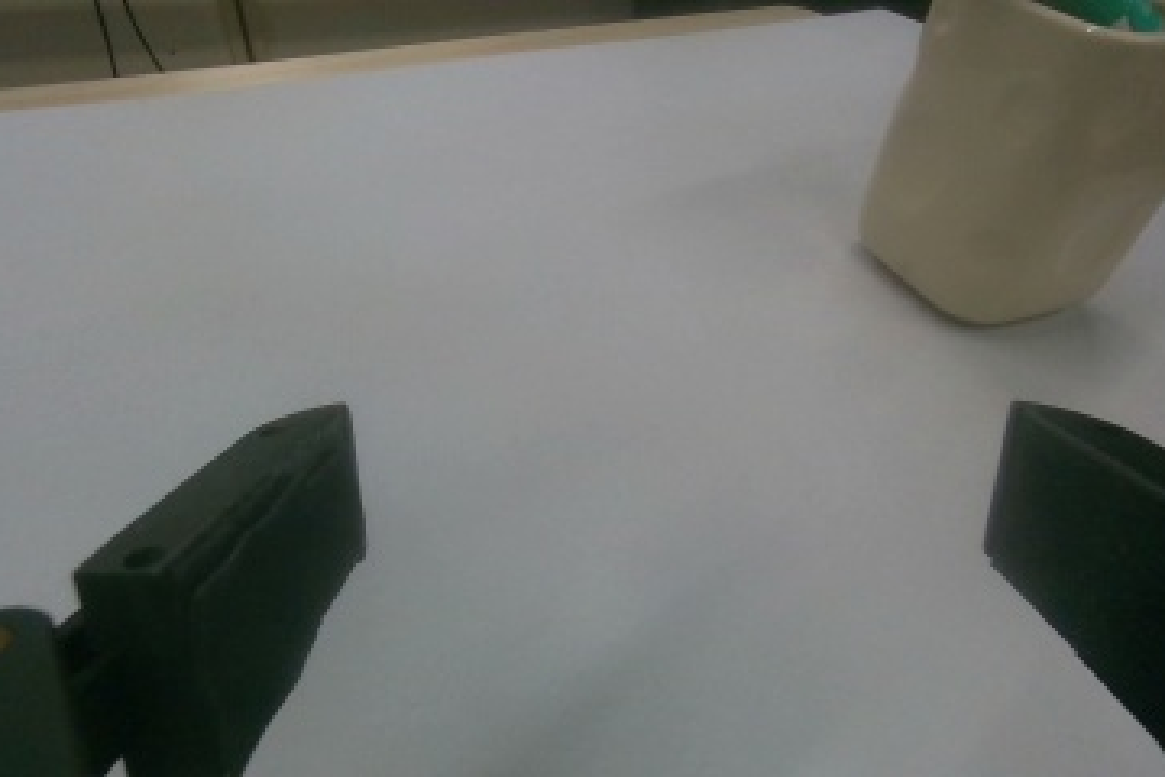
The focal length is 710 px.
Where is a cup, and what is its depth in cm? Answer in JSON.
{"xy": [1050, 157], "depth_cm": 21.9}
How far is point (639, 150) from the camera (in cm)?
36.8
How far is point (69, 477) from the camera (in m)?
0.184
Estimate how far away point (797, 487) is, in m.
0.205
